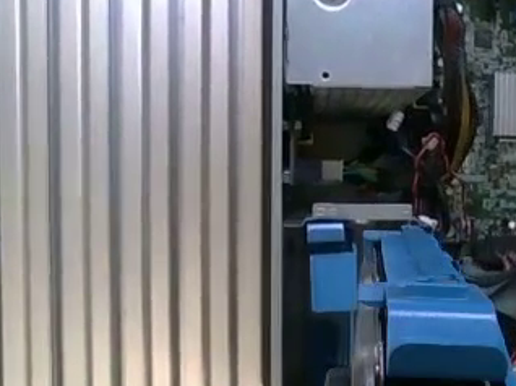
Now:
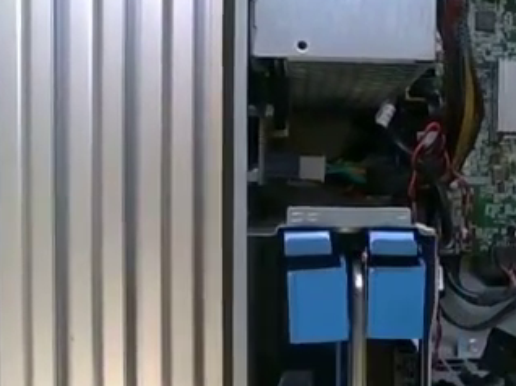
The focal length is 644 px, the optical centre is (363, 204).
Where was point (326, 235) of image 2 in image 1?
[341, 227]
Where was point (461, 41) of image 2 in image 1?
[459, 62]
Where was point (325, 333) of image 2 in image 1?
[340, 304]
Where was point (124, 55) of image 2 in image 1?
[169, 69]
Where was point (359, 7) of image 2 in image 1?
[370, 44]
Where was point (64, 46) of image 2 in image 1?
[117, 61]
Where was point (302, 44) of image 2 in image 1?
[325, 74]
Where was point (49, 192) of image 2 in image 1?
[105, 187]
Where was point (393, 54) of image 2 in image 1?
[398, 81]
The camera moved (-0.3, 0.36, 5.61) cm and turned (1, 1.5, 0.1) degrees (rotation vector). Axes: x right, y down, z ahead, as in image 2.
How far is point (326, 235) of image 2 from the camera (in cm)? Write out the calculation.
In image 1: (341, 227)
Lens distortion: small
With the camera's turn undone = (341, 227) rotated by (-1, -1.5, -0.1) degrees = (324, 238)
Parallax in y = 238 − 235 = 3 px, too small to triangulate
Depth by eye ≈ 22.6 cm
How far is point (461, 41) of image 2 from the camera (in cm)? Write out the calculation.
In image 1: (459, 62)
Lens distortion: small
With the camera's turn undone = (459, 62) rotated by (-1, -1.5, -0.1) degrees = (441, 74)
Parallax in y = 74 − 41 = 33 px
Pixels from centre = 74 − 204 = -130 px
Depth = (focal length × move down − pixels from centre × move ahead) ÷ parallax = (644 × 0.36 − (-130) × 5.61) ÷ 33 = (231.84 − (-729.3)) ÷ 33 = 961.14 ÷ 33 = 29.1 cm
